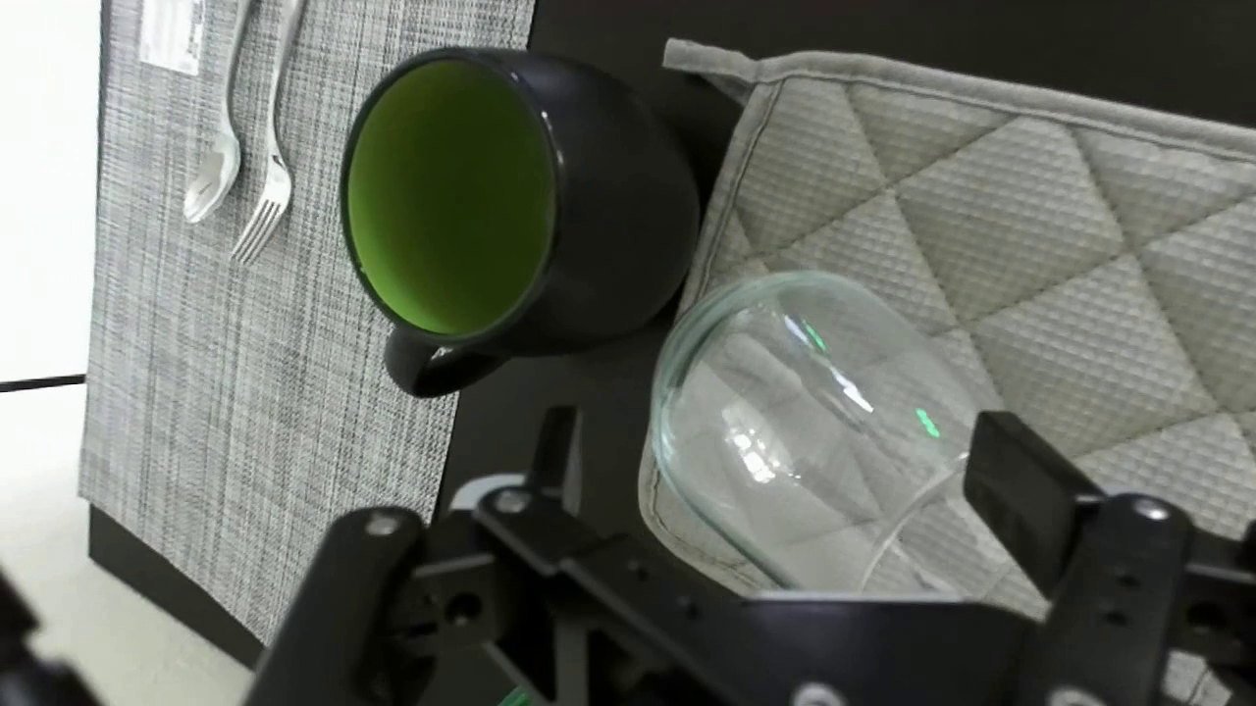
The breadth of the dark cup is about 11cm.
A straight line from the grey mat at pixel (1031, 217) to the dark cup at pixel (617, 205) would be 13cm long.
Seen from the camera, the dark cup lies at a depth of 21cm.
